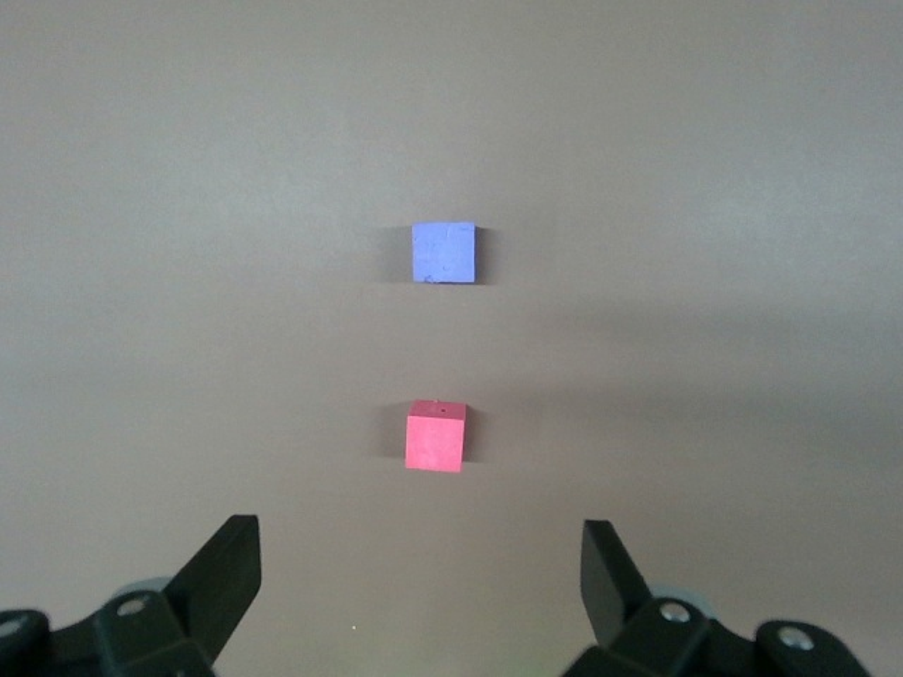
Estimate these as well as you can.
Robot self-check: advance 66 centimeters in gripper direction; still short of the block at 433,447?
Answer: No
Is the gripper pointing at the block at 433,447 tightly enough, meaning within 4.6 centimeters?
Answer: No
